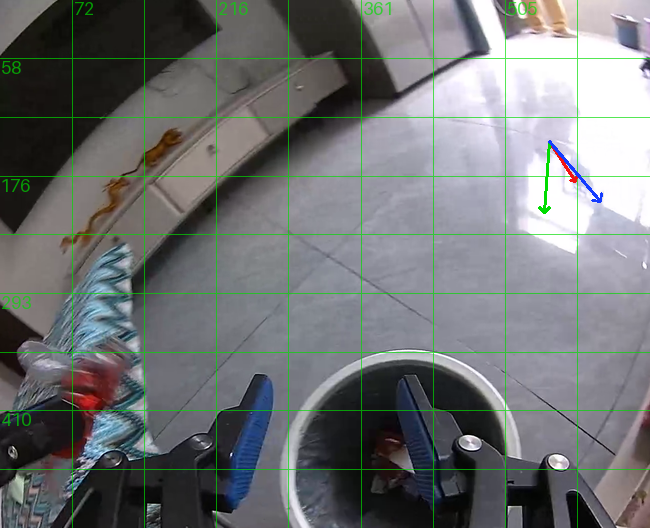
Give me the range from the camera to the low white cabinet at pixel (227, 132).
137.4 centimetres
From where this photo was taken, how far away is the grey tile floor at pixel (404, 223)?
83.5 centimetres
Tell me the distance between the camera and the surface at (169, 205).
135.1 centimetres
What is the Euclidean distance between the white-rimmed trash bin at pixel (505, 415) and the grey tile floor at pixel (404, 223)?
66.6 centimetres
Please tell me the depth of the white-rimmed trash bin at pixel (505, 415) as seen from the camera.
21.9 centimetres
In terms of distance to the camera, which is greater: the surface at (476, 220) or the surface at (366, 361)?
The surface at (476, 220)
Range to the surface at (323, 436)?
32.7 centimetres
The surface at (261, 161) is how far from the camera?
166.1 centimetres
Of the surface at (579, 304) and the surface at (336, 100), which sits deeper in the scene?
The surface at (336, 100)
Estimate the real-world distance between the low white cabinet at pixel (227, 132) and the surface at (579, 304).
151.3 centimetres
